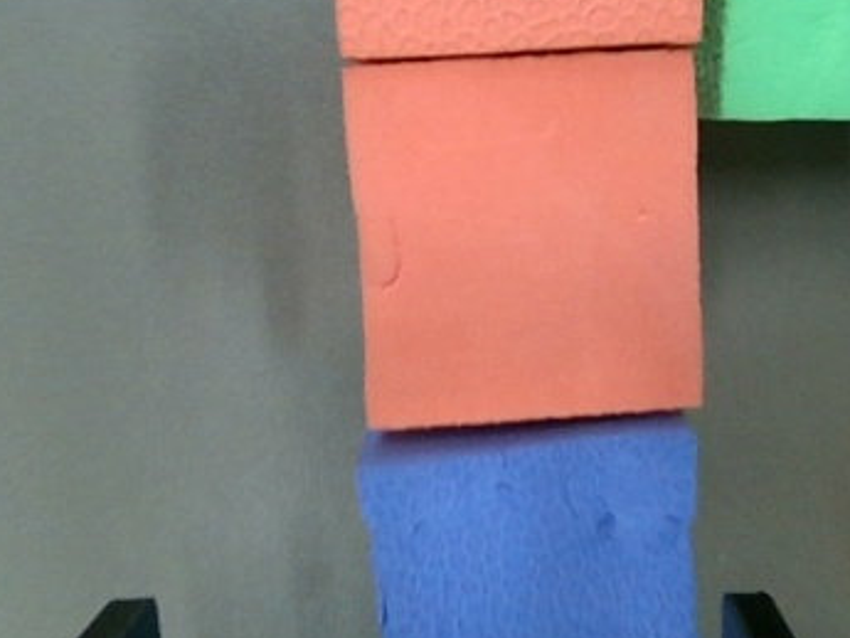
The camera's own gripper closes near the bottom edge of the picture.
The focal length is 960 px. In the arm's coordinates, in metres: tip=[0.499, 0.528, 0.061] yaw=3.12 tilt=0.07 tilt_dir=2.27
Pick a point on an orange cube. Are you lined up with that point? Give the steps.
Orange cube: at (526, 185)
Where the gripper would land: (442, 601)
Gap right in the image ≈ 0.015 m
Gap up in the image ≈ 0.072 m
Image right, in the arm's axes = (cos(yaw), sin(yaw)) = (cos(3.12), sin(3.12)) = (-1.000, 0.022)
Image up, in the arm's axes = (-sin(yaw), cos(yaw)) = (-0.022, -1.000)
Move = gap right × image right + gap up × image up = 0.015 × (-1.000, 0.022) + 0.072 × (-0.022, -1.000) = (-0.017, -0.072) m
New position = tip + move = (0.499, 0.528) + (-0.017, -0.072) = (0.482, 0.456) m
Distance to move = √((-0.017)² + (-0.072)²) = 0.074 m
Lined up (within 0.02 m)? 0.074 ≥ 0.02, so no
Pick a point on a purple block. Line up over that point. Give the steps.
Purple block: at (530, 543)
Where the gripper would land: (442, 601)
Gap right in the image ≈ 0.016 m
Gap up in the image ≈ 0.010 m
Image right, in the arm's axes = (cos(yaw), sin(yaw)) = (cos(3.12), sin(3.12)) = (-1.000, 0.022)
Image up, in the arm's axes = (-sin(yaw), cos(yaw)) = (-0.022, -1.000)
Move = gap right × image right + gap up × image up = 0.016 × (-1.000, 0.022) + 0.010 × (-0.022, -1.000) = (-0.016, -0.010) m
New position = tip + move = (0.499, 0.528) + (-0.016, -0.010) = (0.483, 0.518) m
Distance to move = √((-0.016)² + (-0.010)²) = 0.019 m
Lined up before moving (within 0.02 m)? 0.019 < 0.02, so yes
